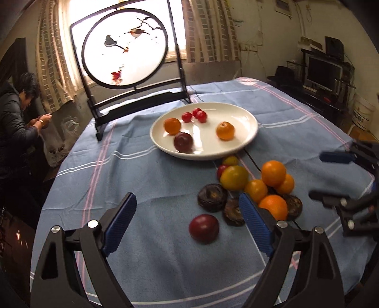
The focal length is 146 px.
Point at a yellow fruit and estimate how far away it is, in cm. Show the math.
Position in the image: (234, 178)
Edge pixels: (230, 190), (239, 165)
Span in the image = √((239 - 230)² + (190 - 165)²) = 27 px
Real span ≈ 3.8 cm
Distance = focal length × real span / span in the image = 146 × 3.8 / 27 = 20.5 cm
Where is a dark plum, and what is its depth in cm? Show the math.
Position in the image: (183, 142)
Edge pixels: (173, 142), (193, 143)
Span in the image = √((193 - 173)² + (143 - 142)²) = 20 px
Real span ≈ 3.9 cm
Distance = focal length × real span / span in the image = 146 × 3.9 / 20 = 28.5 cm
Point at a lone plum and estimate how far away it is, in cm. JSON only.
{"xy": [204, 228], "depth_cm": 15.5}
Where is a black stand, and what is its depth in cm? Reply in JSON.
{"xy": [125, 47], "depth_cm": 34.5}
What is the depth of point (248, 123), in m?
0.335
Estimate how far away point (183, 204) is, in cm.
21.8
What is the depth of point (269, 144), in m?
0.291
